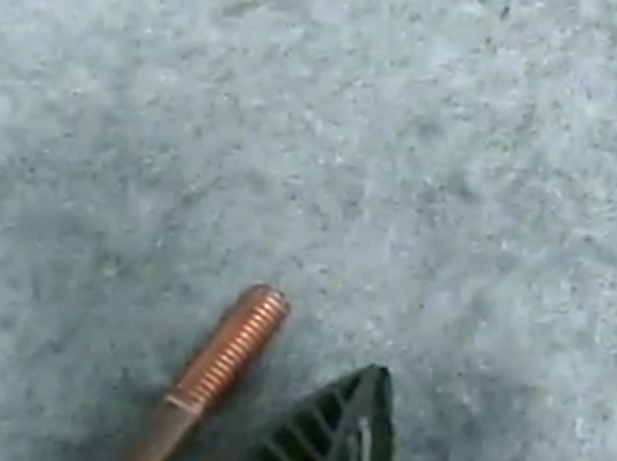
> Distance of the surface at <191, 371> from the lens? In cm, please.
17.7 cm.
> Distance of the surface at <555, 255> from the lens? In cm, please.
17.8 cm.
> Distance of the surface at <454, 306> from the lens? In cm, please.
17.8 cm.
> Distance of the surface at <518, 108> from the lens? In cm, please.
19.7 cm.
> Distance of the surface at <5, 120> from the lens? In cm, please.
22.6 cm.
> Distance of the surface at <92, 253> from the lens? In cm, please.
20.2 cm.
